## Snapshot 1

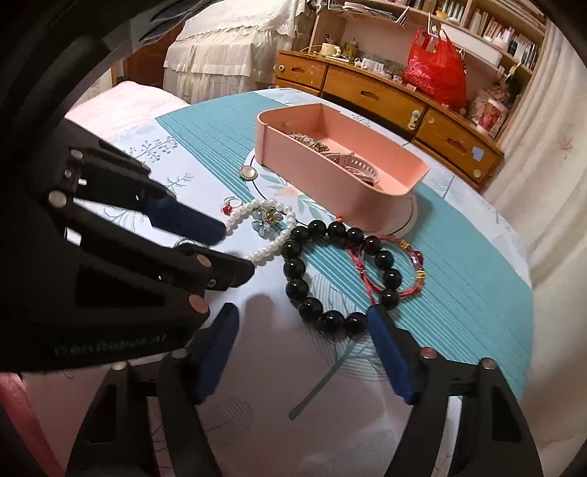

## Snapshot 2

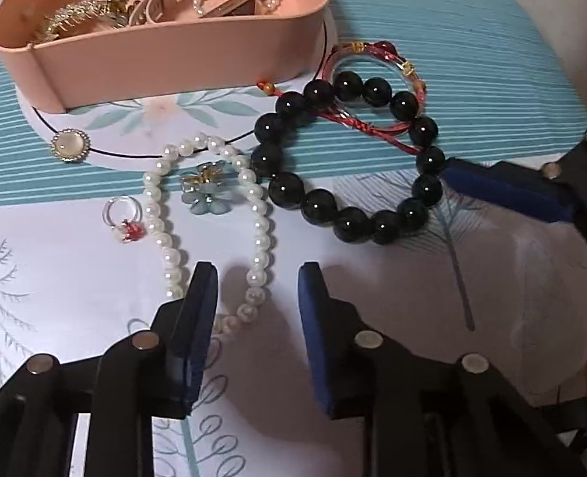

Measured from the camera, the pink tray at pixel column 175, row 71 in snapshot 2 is 6.1 inches away.
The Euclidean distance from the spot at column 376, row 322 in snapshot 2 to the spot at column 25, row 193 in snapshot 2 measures 7.1 inches.
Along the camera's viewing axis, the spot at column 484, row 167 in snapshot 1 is 24.8 inches out.
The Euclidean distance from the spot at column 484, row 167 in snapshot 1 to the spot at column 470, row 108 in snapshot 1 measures 20.3 inches.
